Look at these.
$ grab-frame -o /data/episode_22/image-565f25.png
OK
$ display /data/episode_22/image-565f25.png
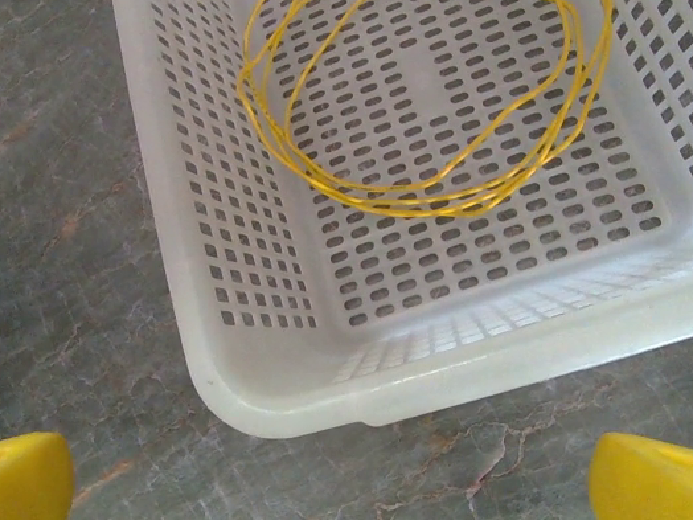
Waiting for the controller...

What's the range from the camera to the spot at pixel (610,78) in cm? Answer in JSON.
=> {"estimate_cm": 28.4}
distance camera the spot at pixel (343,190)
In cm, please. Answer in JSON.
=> {"estimate_cm": 30.9}
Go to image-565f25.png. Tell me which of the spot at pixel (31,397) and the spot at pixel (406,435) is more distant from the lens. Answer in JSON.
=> {"estimate": "spot at pixel (31,397)"}
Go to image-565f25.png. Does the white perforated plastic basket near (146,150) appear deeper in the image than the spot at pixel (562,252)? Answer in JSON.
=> {"estimate": false}
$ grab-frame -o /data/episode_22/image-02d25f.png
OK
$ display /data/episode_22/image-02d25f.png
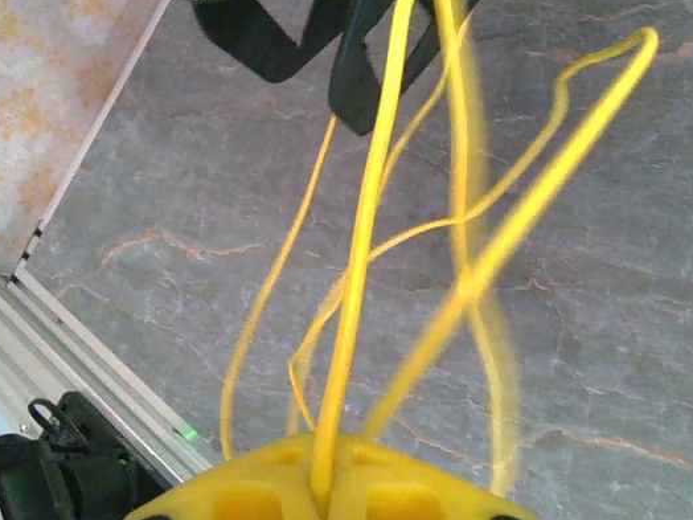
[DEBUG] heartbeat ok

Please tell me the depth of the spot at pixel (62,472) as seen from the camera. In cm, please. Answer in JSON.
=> {"estimate_cm": 38.4}
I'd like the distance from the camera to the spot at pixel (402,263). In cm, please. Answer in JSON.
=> {"estimate_cm": 38.5}
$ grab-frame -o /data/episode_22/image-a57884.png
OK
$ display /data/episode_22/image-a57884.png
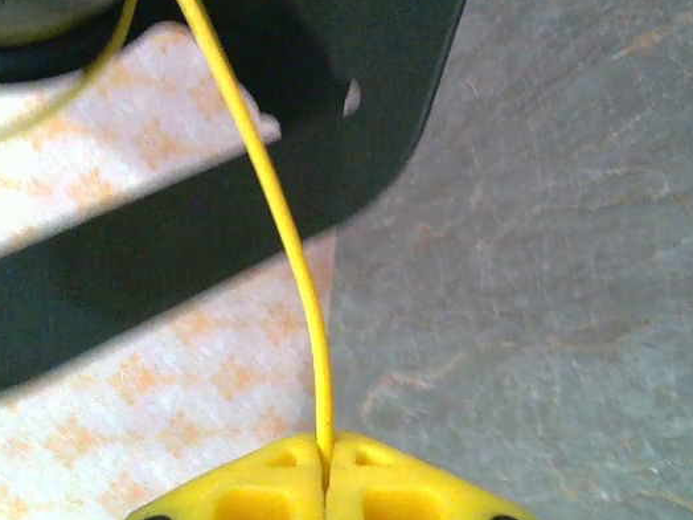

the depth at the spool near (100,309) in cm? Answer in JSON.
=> {"estimate_cm": 9.5}
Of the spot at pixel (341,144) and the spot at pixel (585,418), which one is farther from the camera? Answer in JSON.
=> {"estimate": "spot at pixel (585,418)"}
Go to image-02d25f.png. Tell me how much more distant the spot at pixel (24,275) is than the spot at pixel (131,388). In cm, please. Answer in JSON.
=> {"estimate_cm": 8.8}
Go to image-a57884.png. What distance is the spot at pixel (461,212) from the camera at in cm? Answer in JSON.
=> {"estimate_cm": 46.8}
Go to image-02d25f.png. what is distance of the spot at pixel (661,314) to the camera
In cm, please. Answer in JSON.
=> {"estimate_cm": 32.0}
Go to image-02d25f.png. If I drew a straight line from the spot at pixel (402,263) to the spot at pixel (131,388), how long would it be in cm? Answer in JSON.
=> {"estimate_cm": 27.1}
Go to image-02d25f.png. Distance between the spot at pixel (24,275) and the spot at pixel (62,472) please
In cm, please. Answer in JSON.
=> {"estimate_cm": 25.5}
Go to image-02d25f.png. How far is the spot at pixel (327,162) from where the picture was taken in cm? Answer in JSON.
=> {"estimate_cm": 42.3}
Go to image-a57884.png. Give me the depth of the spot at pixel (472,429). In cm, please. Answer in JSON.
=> {"estimate_cm": 43.6}
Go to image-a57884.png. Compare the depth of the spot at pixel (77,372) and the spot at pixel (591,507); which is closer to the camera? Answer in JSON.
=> {"estimate": "spot at pixel (591,507)"}
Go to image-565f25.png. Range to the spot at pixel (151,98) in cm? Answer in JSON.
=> {"estimate_cm": 23.2}
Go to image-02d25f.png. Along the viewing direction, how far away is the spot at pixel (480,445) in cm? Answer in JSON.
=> {"estimate_cm": 34.4}
